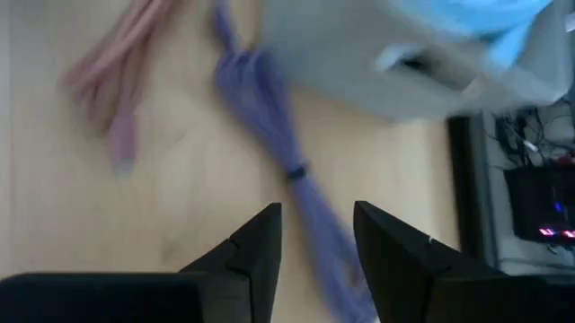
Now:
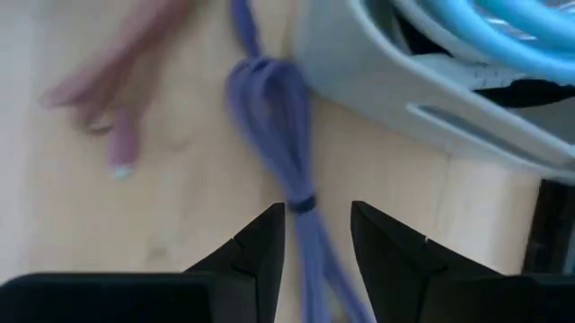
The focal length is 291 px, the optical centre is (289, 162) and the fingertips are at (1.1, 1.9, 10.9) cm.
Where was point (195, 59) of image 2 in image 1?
[180, 58]
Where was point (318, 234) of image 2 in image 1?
[316, 199]
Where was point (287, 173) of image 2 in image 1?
[281, 145]
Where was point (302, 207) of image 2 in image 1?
[298, 173]
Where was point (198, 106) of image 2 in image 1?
[188, 100]
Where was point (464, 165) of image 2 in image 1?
[400, 128]
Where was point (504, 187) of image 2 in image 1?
[426, 141]
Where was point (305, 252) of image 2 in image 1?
[307, 219]
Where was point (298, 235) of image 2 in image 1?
[298, 201]
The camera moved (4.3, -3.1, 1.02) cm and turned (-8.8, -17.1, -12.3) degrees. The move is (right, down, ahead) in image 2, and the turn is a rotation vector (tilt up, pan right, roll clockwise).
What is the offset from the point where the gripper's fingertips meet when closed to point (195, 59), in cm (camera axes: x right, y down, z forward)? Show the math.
Match in image 1: (180, 58)
Lens distortion: small
With the camera's turn undone = (180, 58) rotated by (8.8, 17.1, 12.3) degrees = (296, -1)
Shift in x = 296 - 195 = 101 px
Pixels from centre = 296 - 289 = 7 px
Depth = (focal length × move right - pixels from centre × move ahead) / shift = (291 × 4.3 - 7 × 1.02) / 101 = (1251.3 - 7.14) / 101 = 1244.16 / 101 = 12.3 cm
Right of the camera = (x - centre x) × depth / focal length = (195 - 289) × 12.3 / 291 = -4.0 cm
Down from the camera = (y - centre y) × depth / focal length = (59 - 162) × 12.3 / 291 = -4.4 cm
From the fingertips = (right, down, depth) - fingertips = (-4.0, -4.4, 12.3) - (1.1, 1.9, 10.9) = (-5.1, -6.3, 1.4) cm
Between the fingers? no
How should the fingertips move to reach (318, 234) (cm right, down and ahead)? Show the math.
Match in image 1: (316, 199)
Lens distortion: small
With the camera's turn undone = (316, 199) rotated by (8.8, 17.1, 12.3) degrees = (403, 170)
Shift in x = 403 - 318 = 85 px
Pixels from centre = 403 - 289 = 114 px
Depth = (focal length × move right - pixels from centre × move ahead) / shift = (291 × 4.3 - 114 × 1.02) / 85 = (1251.3 - 116.28) / 85 = 1135.02 / 85 = 13.4 cm
Right of the camera = (x - centre x) × depth / focal length = (318 - 289) × 13.4 / 291 = 1.3 cm
Down from the camera = (y - centre y) × depth / focal length = (234 - 162) × 13.4 / 291 = 3.3 cm
From the fingertips = (right, down, depth) - fingertips = (1.3, 3.3, 13.4) - (1.1, 1.9, 10.9) = (0.2, 1.4, 2.5) cm
Between the fingers? no
